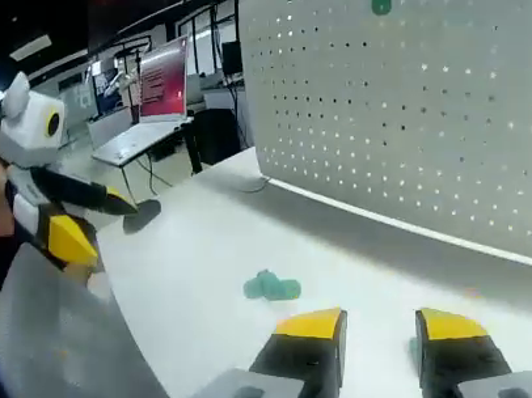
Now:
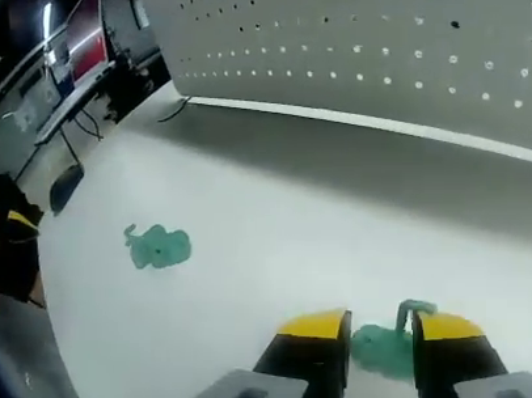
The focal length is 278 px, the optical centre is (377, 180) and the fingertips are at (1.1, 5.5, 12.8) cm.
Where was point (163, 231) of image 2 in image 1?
[274, 276]
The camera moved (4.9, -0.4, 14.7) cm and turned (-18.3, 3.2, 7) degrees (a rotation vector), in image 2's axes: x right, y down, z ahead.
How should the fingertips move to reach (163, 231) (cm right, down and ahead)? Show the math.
Match in image 1: (274, 276)
Lens distortion: too large to triangulate
Depth ≈ 17.5 cm
Right of the camera ≈ -17.6 cm
Down from the camera ≈ 4.2 cm
From the fingertips = (right, down, depth) - fingertips = (-17.6, 4.2, 17.5) - (1.1, 5.5, 12.8) = (-18.7, -1.3, 4.7) cm
Between the fingers? no
